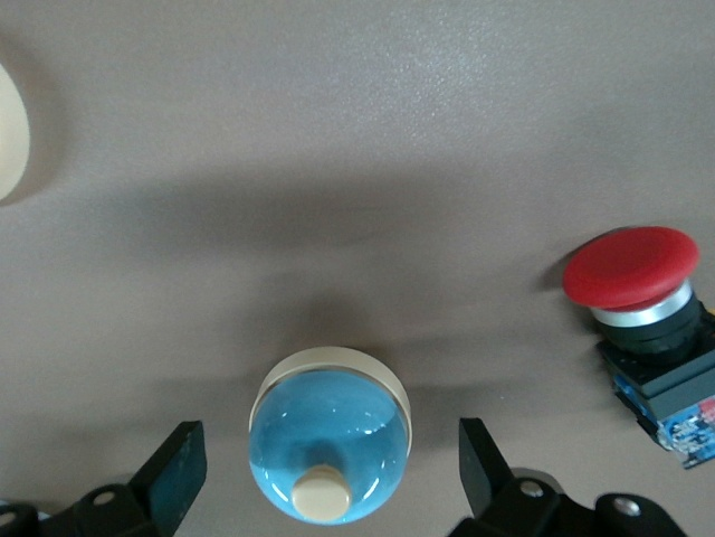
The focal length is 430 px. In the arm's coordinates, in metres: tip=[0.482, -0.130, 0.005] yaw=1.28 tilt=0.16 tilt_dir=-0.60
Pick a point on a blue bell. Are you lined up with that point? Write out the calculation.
Blue bell: pixel (331, 453)
Spot straight below the gripper: (331, 427)
Error right in the picture ≈ 0.002 m
Error up in the picture ≈ 0.004 m
Picture right, in the arm's axes = (cos(yaw), sin(yaw)) = (cos(1.28), sin(1.28)) = (0.287, 0.958)
Picture up, in the arm's axes = (-sin(yaw), cos(yaw)) = (-0.958, 0.287)
Move = error right · picture right + error up · picture up = 0.002 · (0.287, 0.958) + 0.004 · (-0.958, 0.287) = (-0.003, 0.003) m
New position = tip + move = (0.482, -0.130) + (-0.003, 0.003) = (0.479, -0.127) m
Length of the move = √((-0.003)² + 0.003²) = 0.004 m
Lined up (within 0.02 m)? 0.004 < 0.02, so yes
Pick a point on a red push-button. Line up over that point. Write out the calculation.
Red push-button: pixel (641, 291)
Spot straight below the gripper: (331, 427)
Error right in the picture ≈ 0.095 m
Error up in the picture ≈ 0.060 m
Picture right, in the arm's axes = (cos(yaw), sin(yaw)) = (cos(1.28), sin(1.28)) = (0.287, 0.958)
Picture up, in the arm's axes = (-sin(yaw), cos(yaw)) = (-0.958, 0.287)
Move = error right · picture right + error up · picture up = 0.095 · (0.287, 0.958) + 0.060 · (-0.958, 0.287) = (-0.030, 0.108) m
New position = tip + move = (0.482, -0.130) + (-0.030, 0.108) = (0.452, -0.022) m
Length of the move = √((-0.030)² + 0.108²) = 0.112 m
Lined up before the move (within 0.02 m)? 0.112 ≥ 0.02, so no
